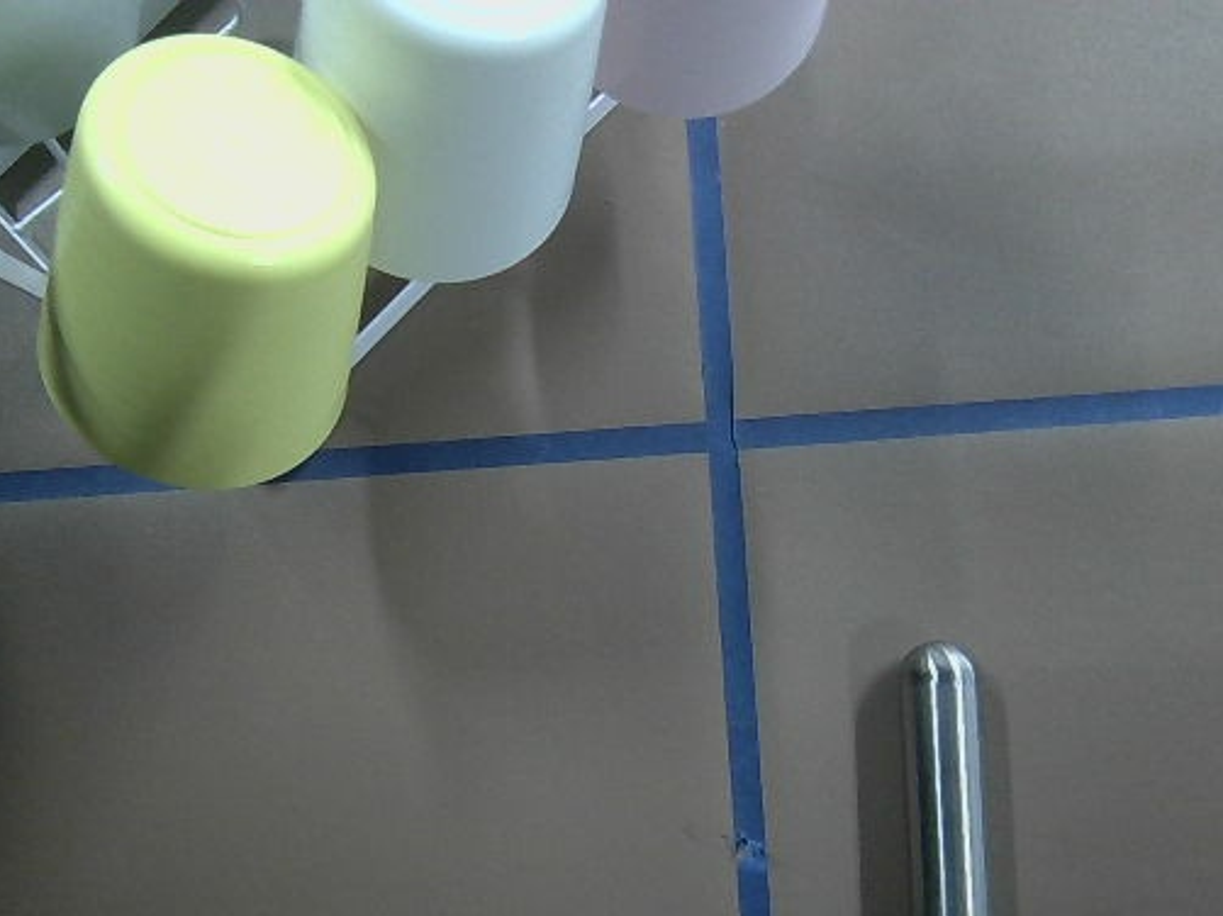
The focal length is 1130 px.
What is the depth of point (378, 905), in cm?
36.6
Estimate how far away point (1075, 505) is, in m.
0.360
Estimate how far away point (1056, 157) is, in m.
0.361
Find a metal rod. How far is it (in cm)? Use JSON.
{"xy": [941, 676], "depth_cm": 34.5}
